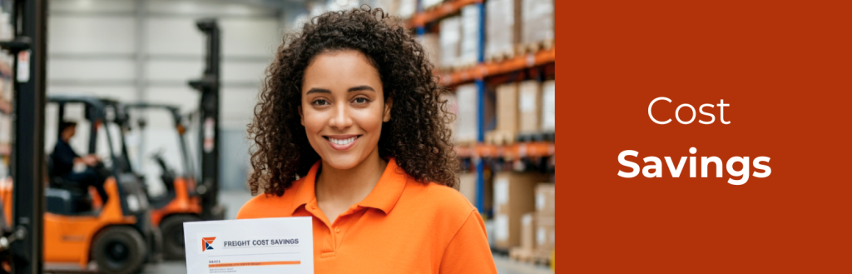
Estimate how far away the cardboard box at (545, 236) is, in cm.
595.3
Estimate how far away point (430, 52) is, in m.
8.203
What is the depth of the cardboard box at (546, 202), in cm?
586.9
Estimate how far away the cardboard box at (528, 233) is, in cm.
626.2
